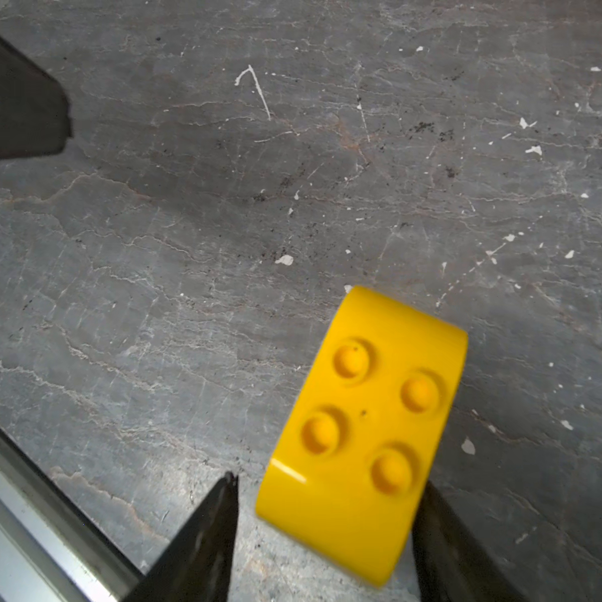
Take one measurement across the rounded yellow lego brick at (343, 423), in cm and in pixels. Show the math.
Actual size ≈ 3.2 cm
Edges: (295, 403), (432, 462)
Apparent size = √((432 − 295)² + (462 − 403)²) = 149 px
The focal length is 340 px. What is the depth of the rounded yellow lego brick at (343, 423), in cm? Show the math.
Depth = focal length × actual size / apparent size = 340 × 3.2 / 149 = 7.3 cm
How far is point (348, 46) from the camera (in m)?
0.30
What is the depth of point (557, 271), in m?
0.22
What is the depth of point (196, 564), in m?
0.06
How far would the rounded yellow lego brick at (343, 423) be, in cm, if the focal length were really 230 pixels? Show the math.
Depth = focal length × actual size / apparent size = 230 × 3.2 / 149 = 4.9 cm
